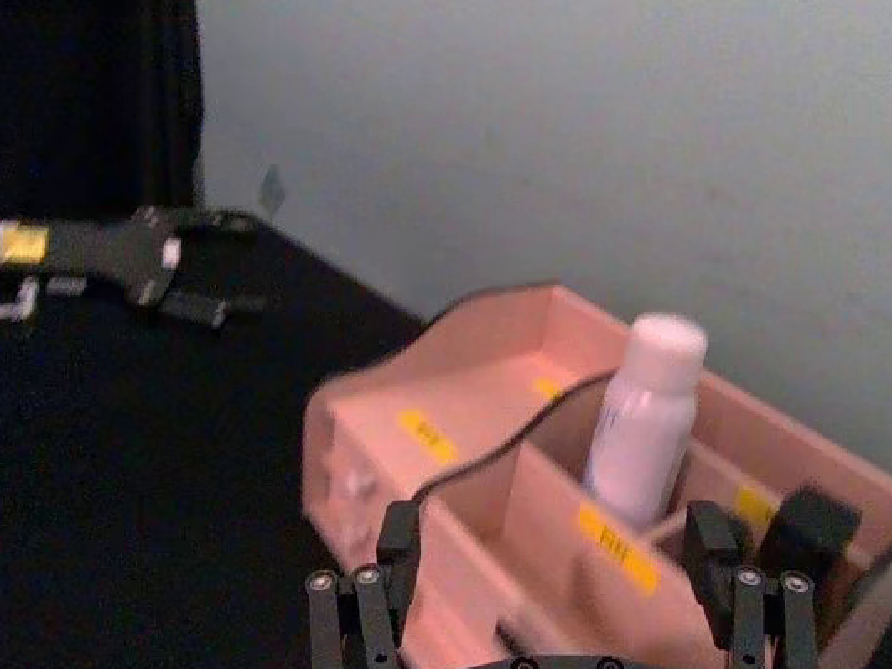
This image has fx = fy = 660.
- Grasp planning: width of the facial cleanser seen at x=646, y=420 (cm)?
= 4.2
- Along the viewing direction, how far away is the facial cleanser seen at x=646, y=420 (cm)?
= 29.7
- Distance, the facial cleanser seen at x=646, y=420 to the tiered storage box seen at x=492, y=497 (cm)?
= 10.3
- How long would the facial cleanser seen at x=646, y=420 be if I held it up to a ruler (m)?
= 0.100
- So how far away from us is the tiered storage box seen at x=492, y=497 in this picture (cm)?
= 35.1
